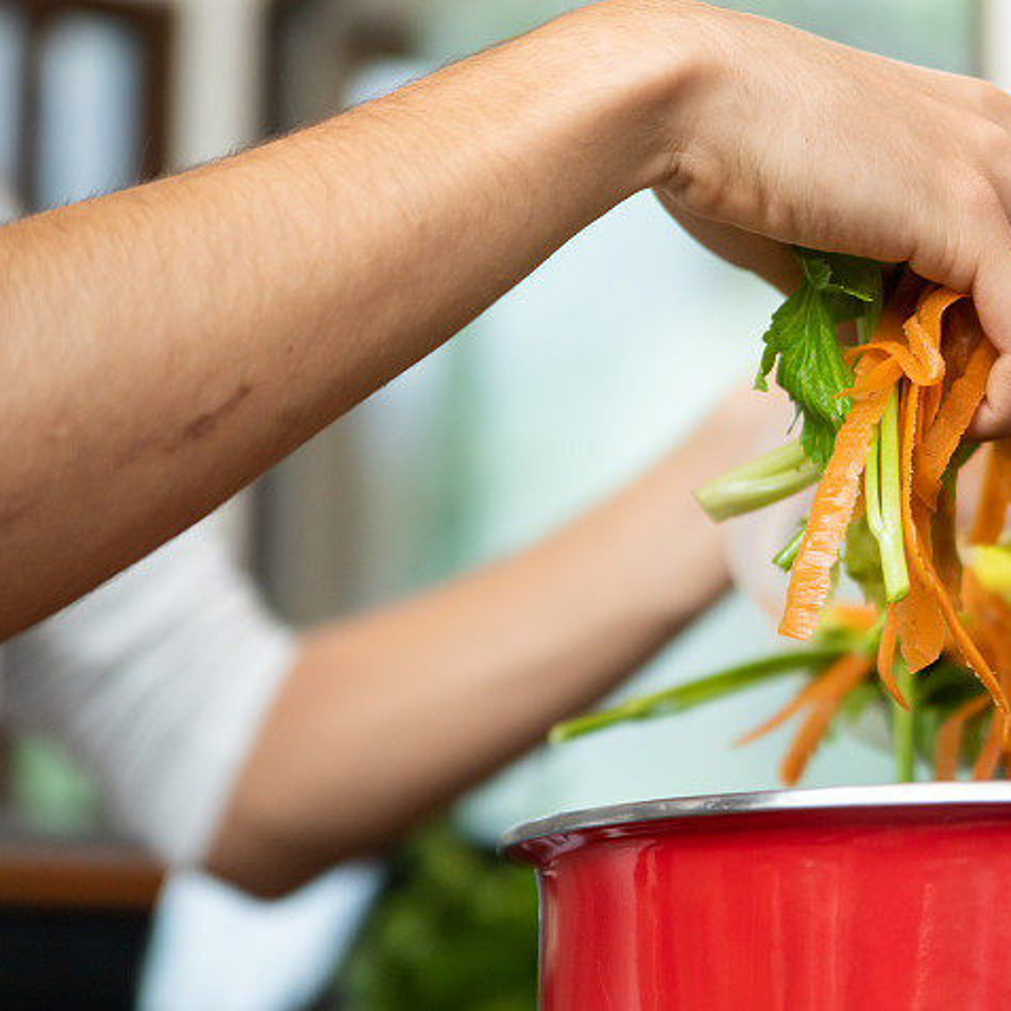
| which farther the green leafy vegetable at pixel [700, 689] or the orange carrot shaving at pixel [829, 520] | green leafy vegetable |
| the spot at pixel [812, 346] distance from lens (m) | 0.883 |
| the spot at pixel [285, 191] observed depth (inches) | 33.3 |
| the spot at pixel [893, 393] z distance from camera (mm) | 873 |
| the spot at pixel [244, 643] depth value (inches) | 54.7 |
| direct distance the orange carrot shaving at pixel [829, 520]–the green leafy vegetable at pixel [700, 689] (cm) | 22.4 |
